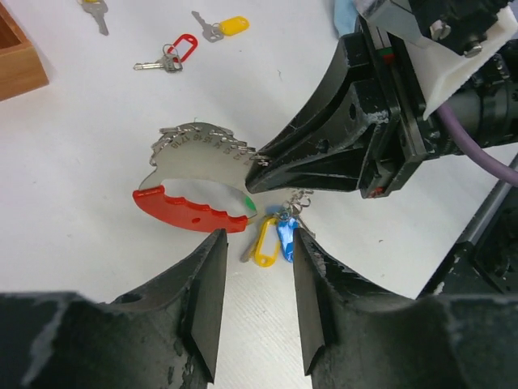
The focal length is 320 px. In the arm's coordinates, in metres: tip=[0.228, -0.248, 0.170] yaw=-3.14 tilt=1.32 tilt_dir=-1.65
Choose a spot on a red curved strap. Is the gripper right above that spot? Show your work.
Red curved strap: at (175, 211)
Where the gripper would land: (211, 284)
Gap right in the picture ≈ -0.039 m
Gap up in the picture ≈ 0.038 m
Picture right, in the arm's axes = (cos(yaw), sin(yaw)) = (cos(-3.14), sin(-3.14)) = (-1.000, -0.002)
Picture up, in the arm's axes = (-sin(yaw), cos(yaw)) = (0.002, -1.000)
Move = gap right * picture right + gap up * picture up = -0.039 * (-1.000, -0.002) + 0.038 * (0.002, -1.000) = (0.039, -0.038) m
New position = tip + move = (0.228, -0.248) + (0.039, -0.038) = (0.267, -0.286) m
Distance to move = sqrt(0.039^2 + (-0.038)^2) = 0.054 m
Lined up (within 0.02 m)? 0.054 >= 0.02, so no
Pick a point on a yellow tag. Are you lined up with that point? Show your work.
Yellow tag: at (236, 24)
Where the gripper would land: (211, 284)
Gap right in the picture ≈ 0.010 m
Gap up in the picture ≈ 0.329 m
Picture right, in the arm's axes = (cos(yaw), sin(yaw)) = (cos(-3.14), sin(-3.14)) = (-1.000, -0.002)
Picture up, in the arm's axes = (-sin(yaw), cos(yaw)) = (0.002, -1.000)
Move = gap right * picture right + gap up * picture up = 0.010 * (-1.000, -0.002) + 0.329 * (0.002, -1.000) = (-0.009, -0.329) m
New position = tip + move = (0.228, -0.248) + (-0.009, -0.329) = (0.219, -0.577) m
Distance to move = sqrt((-0.009)^2 + (-0.329)^2) = 0.329 m
Lined up (within 0.02 m)? 0.329 >= 0.02, so no
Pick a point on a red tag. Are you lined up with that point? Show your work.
Red tag: at (186, 44)
Where the gripper would land: (211, 284)
Gap right in the picture ≈ -0.050 m
Gap up in the picture ≈ 0.278 m
Picture right, in the arm's axes = (cos(yaw), sin(yaw)) = (cos(-3.14), sin(-3.14)) = (-1.000, -0.002)
Picture up, in the arm's axes = (-sin(yaw), cos(yaw)) = (0.002, -1.000)
Move = gap right * picture right + gap up * picture up = -0.050 * (-1.000, -0.002) + 0.278 * (0.002, -1.000) = (0.051, -0.278) m
New position = tip + move = (0.228, -0.248) + (0.051, -0.278) = (0.279, -0.526) m
Distance to move = sqrt(0.051^2 + (-0.278)^2) = 0.283 m
Lined up (within 0.02 m)? 0.283 >= 0.02, so no
